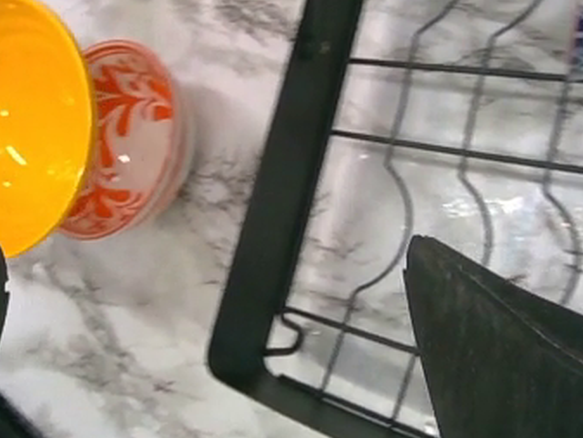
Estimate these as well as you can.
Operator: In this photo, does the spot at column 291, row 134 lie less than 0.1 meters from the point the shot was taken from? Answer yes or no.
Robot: no
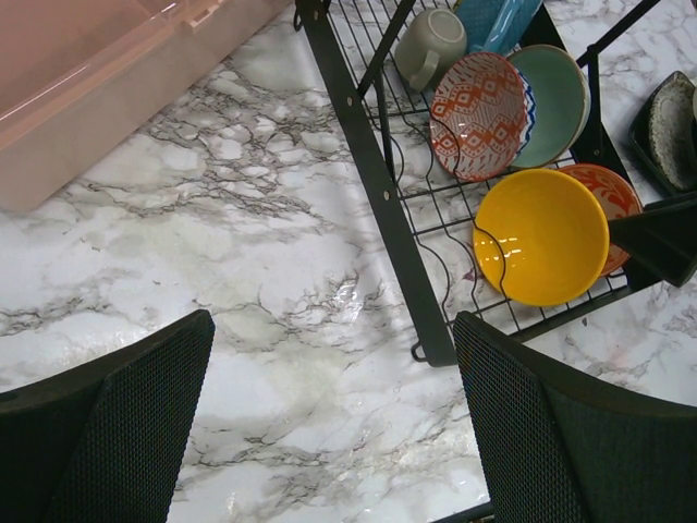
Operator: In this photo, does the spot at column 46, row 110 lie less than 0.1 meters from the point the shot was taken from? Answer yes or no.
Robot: no
